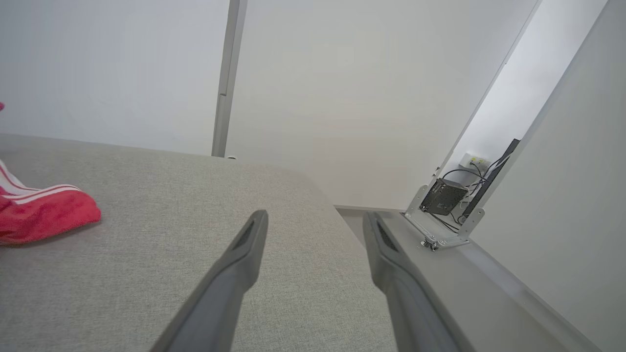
Going by depth from the camera, is pixel <209, 34> the nearer one relative to the black box at pixel <443, 195>?
Yes
In this image, which is closer: pixel <247, 164> or pixel <356, 247>?
Pixel <356, 247>
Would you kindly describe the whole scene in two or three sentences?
A gripper with two dark grey fingers reaches over a plain grey surface with pale walls or panels behind it. At the left edge is a red fabric item with white stripes. On the right, beyond the grey surface, a dark square device with cables sits in a light-coloured frame.
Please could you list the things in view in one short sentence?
In view are two gripper fingers, a grey surface, a red fabric item with white stripes, pale panels, and a dark square device with cables in a frame.
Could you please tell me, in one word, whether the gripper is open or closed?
Open
